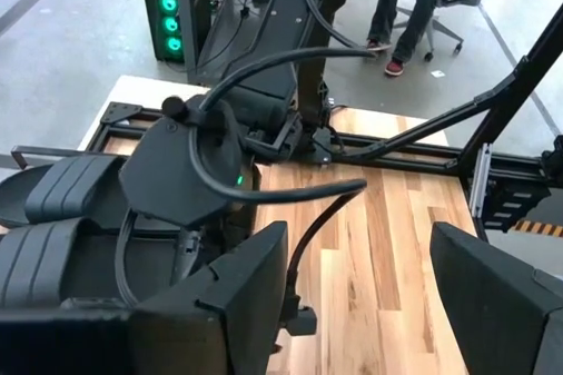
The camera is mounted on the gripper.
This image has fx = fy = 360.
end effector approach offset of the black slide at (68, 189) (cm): 25.3
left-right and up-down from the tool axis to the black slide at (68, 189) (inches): 11.5 to the left; 3.3 down
